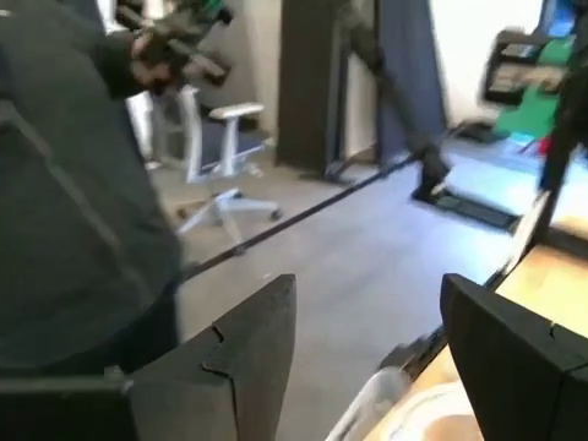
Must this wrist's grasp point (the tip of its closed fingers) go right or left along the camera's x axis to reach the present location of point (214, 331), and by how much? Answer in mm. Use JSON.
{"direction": "left", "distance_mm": 37}

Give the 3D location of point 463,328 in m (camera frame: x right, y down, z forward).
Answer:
(0.039, 0.025, 0.086)

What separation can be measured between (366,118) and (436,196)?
2.317 meters

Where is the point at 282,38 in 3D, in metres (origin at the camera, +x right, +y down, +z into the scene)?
(-0.076, -1.285, 2.820)

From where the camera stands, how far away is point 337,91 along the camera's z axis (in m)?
2.769

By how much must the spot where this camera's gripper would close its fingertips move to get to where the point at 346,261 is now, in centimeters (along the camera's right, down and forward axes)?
(26.1, 20.1, 200.5)

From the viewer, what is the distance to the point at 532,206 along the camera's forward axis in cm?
67.6

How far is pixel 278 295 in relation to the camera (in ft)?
0.297

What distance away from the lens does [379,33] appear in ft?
8.522

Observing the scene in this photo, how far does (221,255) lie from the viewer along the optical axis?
224.5 cm

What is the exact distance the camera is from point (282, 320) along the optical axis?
8.7cm

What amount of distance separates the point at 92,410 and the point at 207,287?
6.741ft

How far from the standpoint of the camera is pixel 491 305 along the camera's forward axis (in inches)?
3.11

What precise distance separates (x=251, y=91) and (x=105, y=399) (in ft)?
12.188

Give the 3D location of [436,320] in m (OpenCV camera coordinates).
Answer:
(0.631, 0.441, 1.691)

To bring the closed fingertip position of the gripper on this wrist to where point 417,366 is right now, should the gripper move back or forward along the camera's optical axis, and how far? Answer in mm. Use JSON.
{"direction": "forward", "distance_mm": 382}

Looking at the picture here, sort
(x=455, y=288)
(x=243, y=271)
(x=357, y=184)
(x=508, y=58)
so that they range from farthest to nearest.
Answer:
1. (x=357, y=184)
2. (x=243, y=271)
3. (x=508, y=58)
4. (x=455, y=288)

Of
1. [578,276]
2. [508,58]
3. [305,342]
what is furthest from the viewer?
[305,342]

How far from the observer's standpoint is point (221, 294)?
6.472ft

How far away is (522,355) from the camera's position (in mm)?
64

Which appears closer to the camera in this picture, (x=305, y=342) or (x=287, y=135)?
(x=305, y=342)

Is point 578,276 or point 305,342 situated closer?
point 578,276

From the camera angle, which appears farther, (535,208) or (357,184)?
(357,184)

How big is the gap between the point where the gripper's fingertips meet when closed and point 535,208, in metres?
0.702

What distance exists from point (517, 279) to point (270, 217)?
78.36 inches

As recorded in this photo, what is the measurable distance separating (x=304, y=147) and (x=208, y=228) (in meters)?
1.010

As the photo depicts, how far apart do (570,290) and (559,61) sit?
1.658ft
